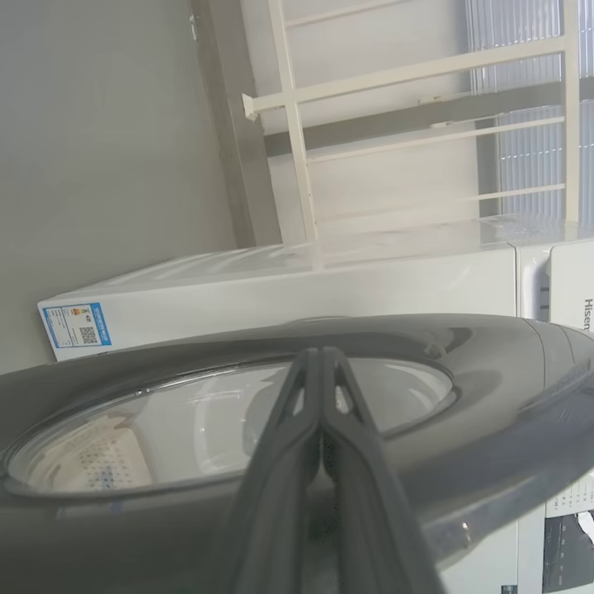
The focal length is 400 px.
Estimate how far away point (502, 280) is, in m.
0.454
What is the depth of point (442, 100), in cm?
112.1
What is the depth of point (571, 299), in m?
0.447
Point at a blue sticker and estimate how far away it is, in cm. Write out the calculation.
Pixel: (77, 327)
Opposite edges: (75, 304), (78, 347)
Span in pixels = sqrt((78 - 75)**2 + (347 - 304)**2) = 43 px
Actual span ~ 6.7 cm
Distance = focal length * actual span / span in pixels = 400 * 6.7 / 43 = 62.3 cm
